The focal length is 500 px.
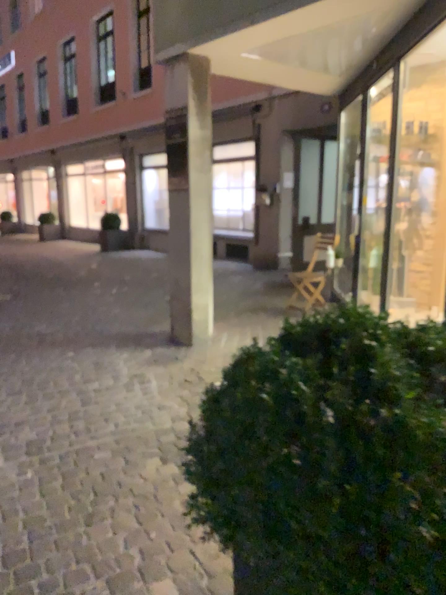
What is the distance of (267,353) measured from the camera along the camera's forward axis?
1.21m

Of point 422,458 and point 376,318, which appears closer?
point 422,458

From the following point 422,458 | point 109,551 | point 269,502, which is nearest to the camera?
point 422,458

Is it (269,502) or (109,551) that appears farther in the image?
(109,551)

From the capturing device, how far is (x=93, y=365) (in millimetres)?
3920

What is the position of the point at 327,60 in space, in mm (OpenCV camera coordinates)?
(877, -1917, 4172)

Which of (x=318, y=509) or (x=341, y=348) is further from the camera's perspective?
(x=341, y=348)

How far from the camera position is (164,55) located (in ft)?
13.8

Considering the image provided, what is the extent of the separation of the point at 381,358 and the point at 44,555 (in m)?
1.54

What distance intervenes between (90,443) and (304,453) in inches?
78.2

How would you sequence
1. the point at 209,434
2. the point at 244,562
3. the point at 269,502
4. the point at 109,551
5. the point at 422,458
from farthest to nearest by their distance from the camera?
the point at 109,551
the point at 209,434
the point at 244,562
the point at 269,502
the point at 422,458

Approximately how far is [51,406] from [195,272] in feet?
5.47

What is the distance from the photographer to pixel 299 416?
1.02 meters

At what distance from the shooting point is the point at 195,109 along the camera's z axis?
160 inches

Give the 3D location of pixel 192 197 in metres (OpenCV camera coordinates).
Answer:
(-0.24, -0.78, 4.20)

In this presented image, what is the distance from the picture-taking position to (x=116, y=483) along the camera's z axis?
2.30m

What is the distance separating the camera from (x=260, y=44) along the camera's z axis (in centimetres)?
371

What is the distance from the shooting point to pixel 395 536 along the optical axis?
842 millimetres

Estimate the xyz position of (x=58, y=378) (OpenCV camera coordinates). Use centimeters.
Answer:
(-119, 64, 365)

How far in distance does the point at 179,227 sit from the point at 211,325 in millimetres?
983

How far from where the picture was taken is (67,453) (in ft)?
8.50

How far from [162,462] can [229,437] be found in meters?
1.46

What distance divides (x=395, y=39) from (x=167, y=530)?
136 inches
